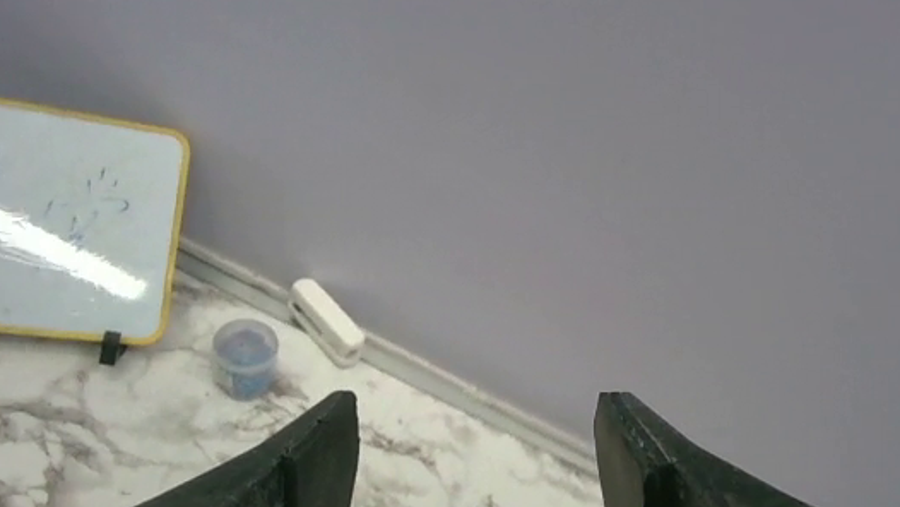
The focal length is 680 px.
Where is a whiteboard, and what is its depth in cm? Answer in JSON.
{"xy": [69, 197], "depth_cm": 61.6}
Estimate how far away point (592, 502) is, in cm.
69.7
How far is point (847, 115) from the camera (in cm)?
43.7
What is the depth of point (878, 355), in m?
0.55
